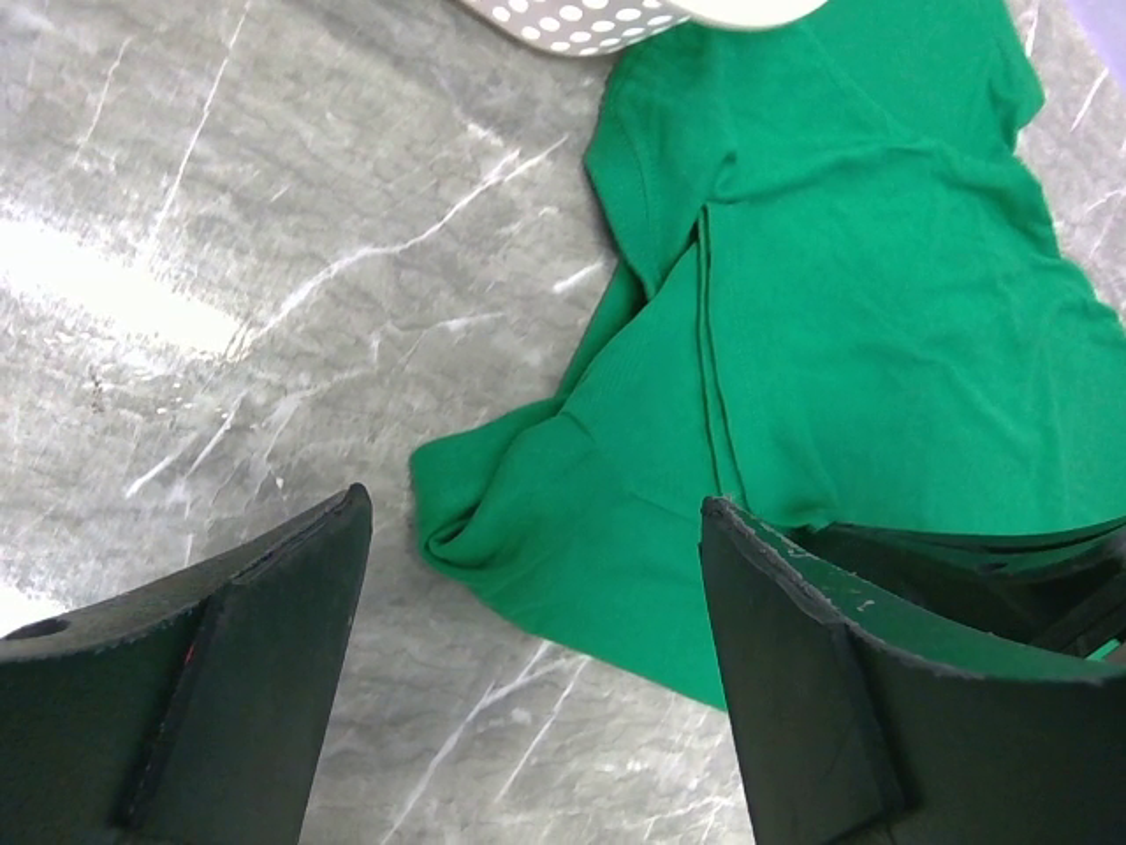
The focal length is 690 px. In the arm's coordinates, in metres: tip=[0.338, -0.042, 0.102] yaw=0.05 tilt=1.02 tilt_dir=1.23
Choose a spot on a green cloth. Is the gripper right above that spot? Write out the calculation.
Green cloth: pixel (847, 330)
Spot straight below the gripper: (401, 485)
Error right in the image ≈ 0.214 m
Error up in the image ≈ 0.070 m
Image right, in the arm's axes = (cos(yaw), sin(yaw)) = (cos(0.05), sin(0.05)) = (0.999, 0.050)
Image up, in the arm's axes = (-sin(yaw), cos(yaw)) = (-0.050, 0.999)
Move = error right × image right + error up × image up = 0.214 × (0.999, 0.050) + 0.070 × (-0.050, 0.999) = (0.210, 0.081) m
Goal = tip + move = (0.338, -0.042) + (0.210, 0.081) = (0.548, 0.039) m
Length of the move = √(0.210² + 0.081²) = 0.225 m
Lined up (within 0.02 m)? 0.225 ≥ 0.02, so no
